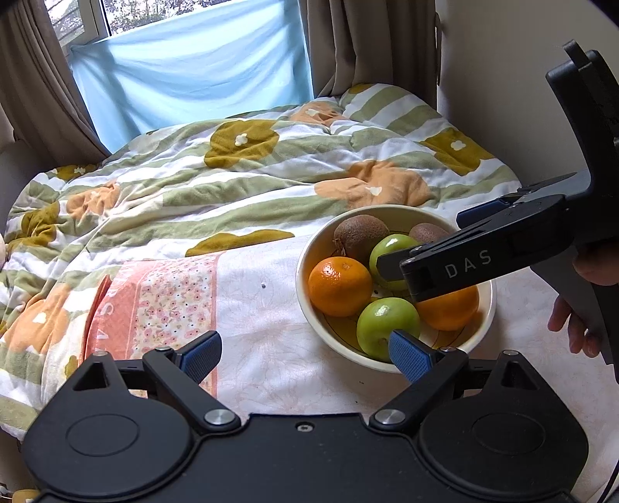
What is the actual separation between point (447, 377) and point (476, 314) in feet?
0.661

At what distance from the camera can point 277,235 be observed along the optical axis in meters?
0.621

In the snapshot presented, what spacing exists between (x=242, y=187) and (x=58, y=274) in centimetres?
64.8

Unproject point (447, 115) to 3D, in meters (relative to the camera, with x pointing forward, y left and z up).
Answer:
(1.130, -0.692, 0.742)

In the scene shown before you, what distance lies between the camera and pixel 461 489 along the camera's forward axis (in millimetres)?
34

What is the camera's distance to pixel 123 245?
703mm

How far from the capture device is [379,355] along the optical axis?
22.1 centimetres

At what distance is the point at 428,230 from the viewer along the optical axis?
0.287 meters

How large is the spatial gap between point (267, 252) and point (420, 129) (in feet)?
2.719

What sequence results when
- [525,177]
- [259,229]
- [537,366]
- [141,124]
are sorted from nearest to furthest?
[537,366]
[259,229]
[525,177]
[141,124]

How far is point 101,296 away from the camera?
32.8 cm

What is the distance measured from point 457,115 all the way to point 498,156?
0.311 m

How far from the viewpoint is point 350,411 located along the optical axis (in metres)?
0.223

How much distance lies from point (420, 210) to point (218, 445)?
0.326 m

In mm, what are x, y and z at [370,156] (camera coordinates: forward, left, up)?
(764, -185, 320)

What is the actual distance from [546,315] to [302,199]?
553mm

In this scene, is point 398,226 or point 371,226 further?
point 398,226

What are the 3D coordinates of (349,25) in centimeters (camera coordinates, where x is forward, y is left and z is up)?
(80.8, -17.2, 93.9)

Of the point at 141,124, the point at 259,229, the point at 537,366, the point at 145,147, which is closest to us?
the point at 537,366

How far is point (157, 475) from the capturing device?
1.44 inches

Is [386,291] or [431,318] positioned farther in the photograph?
[386,291]

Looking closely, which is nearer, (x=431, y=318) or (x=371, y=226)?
(x=431, y=318)

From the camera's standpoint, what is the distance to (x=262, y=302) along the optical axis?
12.01 inches
